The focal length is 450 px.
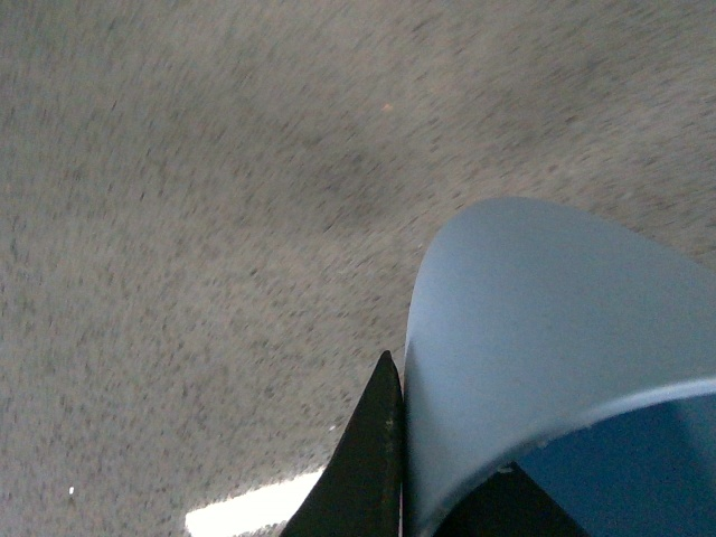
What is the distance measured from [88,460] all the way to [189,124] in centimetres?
20.7

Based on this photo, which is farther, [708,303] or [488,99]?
[488,99]

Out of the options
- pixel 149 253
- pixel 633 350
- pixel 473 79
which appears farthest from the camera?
pixel 149 253

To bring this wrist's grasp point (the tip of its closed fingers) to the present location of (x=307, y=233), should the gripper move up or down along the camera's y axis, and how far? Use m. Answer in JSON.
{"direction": "up", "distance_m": 0.044}

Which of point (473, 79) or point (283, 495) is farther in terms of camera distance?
point (283, 495)

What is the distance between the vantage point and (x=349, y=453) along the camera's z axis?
2.70 inches

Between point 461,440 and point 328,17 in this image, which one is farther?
point 328,17

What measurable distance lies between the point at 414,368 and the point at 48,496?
0.30m

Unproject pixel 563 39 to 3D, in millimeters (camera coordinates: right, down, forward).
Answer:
(103, -117, 221)

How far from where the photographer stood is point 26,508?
274 mm

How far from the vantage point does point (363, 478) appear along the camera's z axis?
0.210ft

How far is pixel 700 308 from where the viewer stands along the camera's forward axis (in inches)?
2.47

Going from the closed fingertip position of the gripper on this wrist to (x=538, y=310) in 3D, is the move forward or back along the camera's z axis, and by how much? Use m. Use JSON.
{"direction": "back", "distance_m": 0.028}

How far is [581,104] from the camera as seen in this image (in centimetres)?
22.2

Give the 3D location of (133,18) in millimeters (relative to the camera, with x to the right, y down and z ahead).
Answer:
(-121, -139, 239)

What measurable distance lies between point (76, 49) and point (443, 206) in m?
0.22

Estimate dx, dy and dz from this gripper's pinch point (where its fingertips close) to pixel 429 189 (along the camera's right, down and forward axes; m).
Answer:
(0.028, -0.066, 0.131)

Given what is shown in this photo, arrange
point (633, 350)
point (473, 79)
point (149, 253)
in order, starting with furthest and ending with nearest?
point (149, 253), point (473, 79), point (633, 350)

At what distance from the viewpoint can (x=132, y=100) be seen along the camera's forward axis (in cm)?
24.3

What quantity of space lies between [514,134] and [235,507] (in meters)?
0.26

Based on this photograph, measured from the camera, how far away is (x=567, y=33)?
0.722ft

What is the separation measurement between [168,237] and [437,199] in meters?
0.15

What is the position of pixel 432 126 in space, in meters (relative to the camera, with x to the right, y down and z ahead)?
(0.039, -0.076, 0.230)

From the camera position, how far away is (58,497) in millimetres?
271

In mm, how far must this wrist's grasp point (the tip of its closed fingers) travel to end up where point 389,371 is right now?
12

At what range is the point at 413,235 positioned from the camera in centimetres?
23.6

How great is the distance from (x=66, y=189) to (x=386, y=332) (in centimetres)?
19.8
